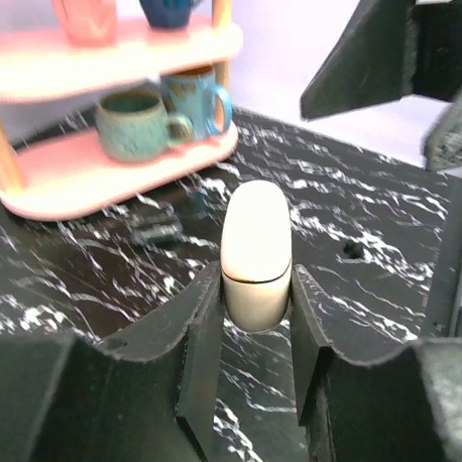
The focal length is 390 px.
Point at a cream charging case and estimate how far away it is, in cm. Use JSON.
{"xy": [255, 237], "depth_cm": 12.1}
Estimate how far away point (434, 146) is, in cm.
13.3
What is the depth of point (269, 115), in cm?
84.0
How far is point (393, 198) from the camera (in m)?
0.65
